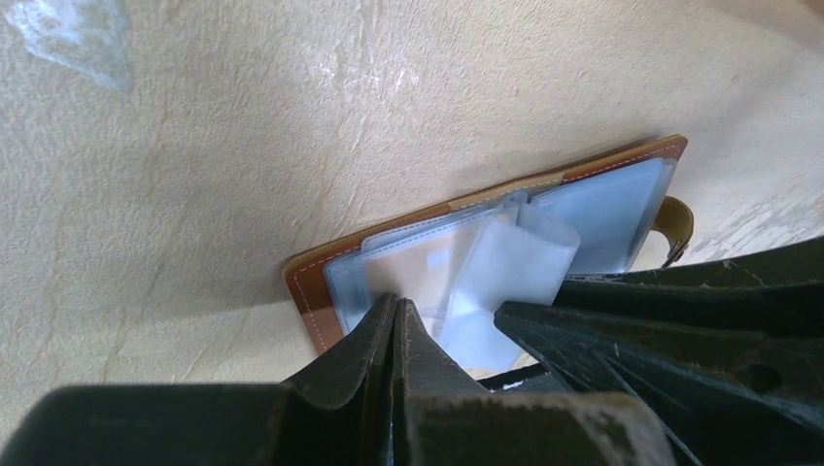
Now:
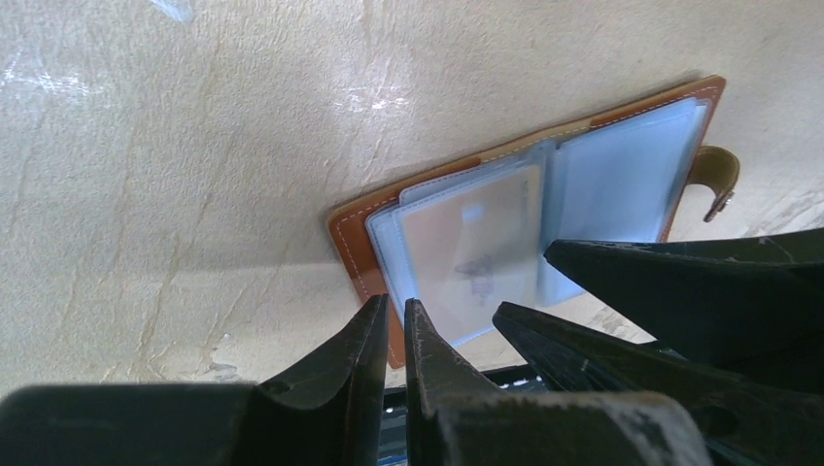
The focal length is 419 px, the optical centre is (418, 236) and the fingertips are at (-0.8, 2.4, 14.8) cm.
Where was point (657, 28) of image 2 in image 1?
[639, 72]
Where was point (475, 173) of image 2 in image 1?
[443, 221]
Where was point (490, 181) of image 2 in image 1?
[459, 228]
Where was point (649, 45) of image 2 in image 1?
[630, 87]
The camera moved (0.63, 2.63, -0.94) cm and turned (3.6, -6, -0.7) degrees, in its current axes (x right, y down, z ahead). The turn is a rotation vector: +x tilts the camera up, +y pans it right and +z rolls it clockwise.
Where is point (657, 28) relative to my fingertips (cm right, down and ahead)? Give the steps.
Match in image 1: (639, 72)
Lens distortion: small
Corrected for the turn = (639, 72) rotated by (-3.6, 6, 0.7) degrees = (695, 95)
Parallax in y = 95 - 28 = 67 px
Pixels from centre = 95 - 236 = -141 px
Depth = (focal length * move down - pixels from centre * move ahead) / parallax = (419 * 2.63 - (-141) * (-0.94)) / 67 = (1101.97 - 132.54) / 67 = 969.43 / 67 = 14.5 cm
Right of the camera: about 8.4 cm
Down from the camera: about -7.4 cm
Offset = (right, down, depth) - fingertips = (8.4, -7.4, 14.5) - (-0.8, 2.4, 14.8) = (9.2, -9.8, -0.3) cm
Between the fingers? no
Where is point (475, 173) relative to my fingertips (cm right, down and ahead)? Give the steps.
Match in image 1: (443, 221)
Lens distortion: small
Corrected for the turn = (443, 221) rotated by (-3.6, 6, 0.7) degrees = (487, 248)
Parallax in y = 248 - 173 = 75 px
Pixels from centre = 248 - 236 = 12 px
Depth = (focal length * move down - pixels from centre * move ahead) / parallax = (419 * 2.63 - 12 * (-0.94)) / 75 = (1101.97 - (-11.28)) / 75 = 1113.25 / 75 = 14.8 cm
Right of the camera = (x - centre x) * depth / focal length = (475 - 418) * 14.8 / 419 = 2.0 cm
Down from the camera = (y - centre y) * depth / focal length = (173 - 236) * 14.8 / 419 = -2.2 cm
Offset = (right, down, depth) - fingertips = (2.0, -2.2, 14.8) - (-0.8, 2.4, 14.8) = (2.8, -4.6, 0.0) cm
Between the fingers? no
